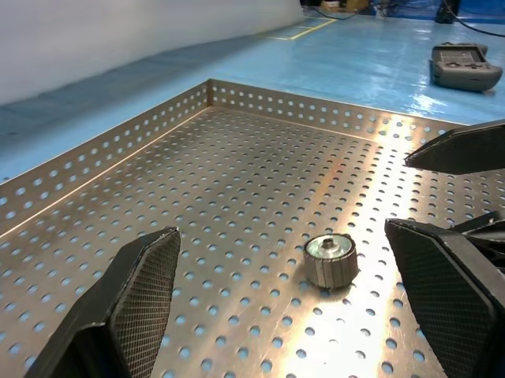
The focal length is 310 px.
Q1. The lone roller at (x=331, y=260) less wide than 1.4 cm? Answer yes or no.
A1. no

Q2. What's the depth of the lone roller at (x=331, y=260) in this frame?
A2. 19.9 cm

